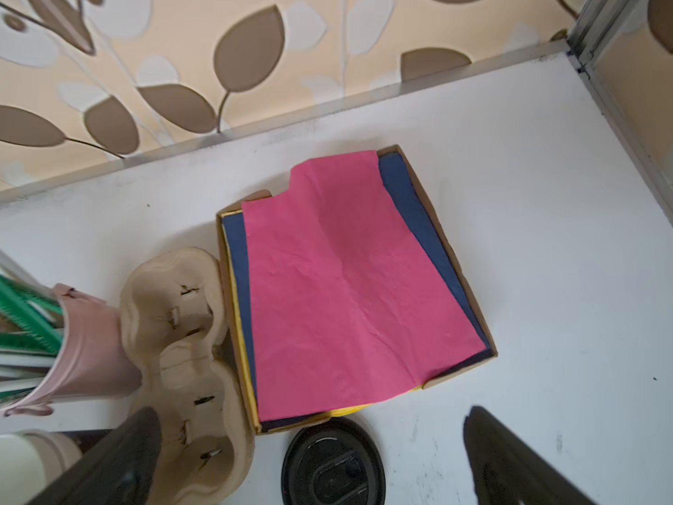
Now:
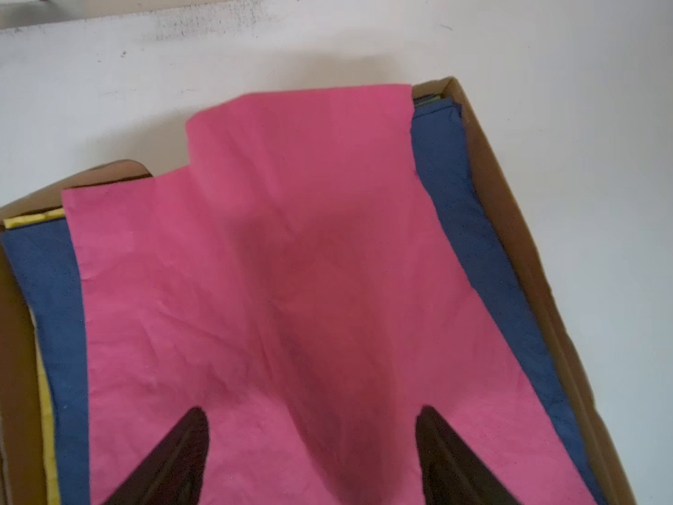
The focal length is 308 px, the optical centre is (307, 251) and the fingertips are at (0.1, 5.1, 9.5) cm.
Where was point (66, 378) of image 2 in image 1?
[241, 272]
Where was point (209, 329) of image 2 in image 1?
[295, 252]
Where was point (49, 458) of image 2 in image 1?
[235, 300]
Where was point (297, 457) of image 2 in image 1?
[331, 299]
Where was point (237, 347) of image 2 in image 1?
[306, 258]
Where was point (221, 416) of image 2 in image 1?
[300, 284]
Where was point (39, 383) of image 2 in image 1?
[231, 275]
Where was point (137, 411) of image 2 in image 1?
[267, 282]
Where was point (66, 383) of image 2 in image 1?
[241, 274]
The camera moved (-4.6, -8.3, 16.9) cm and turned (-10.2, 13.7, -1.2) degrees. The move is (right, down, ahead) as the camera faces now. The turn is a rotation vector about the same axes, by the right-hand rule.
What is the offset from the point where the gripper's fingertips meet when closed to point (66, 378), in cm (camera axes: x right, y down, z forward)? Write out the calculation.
Same point in image 1: (241, 272)
Lens distortion: small
With the camera's turn undone = (241, 272) rotated by (10.2, -13.7, 1.2) degrees = (158, 214)
Shift in y = 214 - 378 = -164 px
Pixels from centre = 214 - 251 = -37 px
Depth = (focal length * move down - pixels from centre * move ahead) / shift = (308 * (-8.3) - (-37) * 16.9) / (-164) = (-2556.4 - (-625.3)) / (-164) = -1931.1 / (-164) = 11.8 cm
Right of the camera ≈ -9.3 cm
Down from the camera ≈ 4.5 cm
From the fingertips = (right, down, depth) - fingertips = (-9.3, 4.5, 11.8) - (0.1, 5.1, 9.5) = (-9.4, -0.6, 2.3) cm
Would the fingertips close on that exact spot? no
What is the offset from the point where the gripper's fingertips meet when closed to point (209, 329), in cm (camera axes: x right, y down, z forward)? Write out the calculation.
Same point in image 1: (295, 252)
Lens distortion: small
With the camera's turn undone = (295, 252) rotated by (10.2, -13.7, 1.2) degrees = (219, 194)
Shift in y = 194 - 329 = -135 px
Pixels from centre = 194 - 251 = -57 px
Depth = (focal length * move down - pixels from centre * move ahead) / shift = (308 * (-8.3) - (-57) * 16.9) / (-135) = (-2556.4 - (-963.3)) / (-135) = -1593.1 / (-135) = 11.8 cm
Right of the camera ≈ -3.8 cm
Down from the camera ≈ 2.8 cm
From the fingertips = (right, down, depth) - fingertips = (-3.8, 2.8, 11.8) - (0.1, 5.1, 9.5) = (-3.9, -2.3, 2.3) cm
Would the fingertips close on that exact spot? no
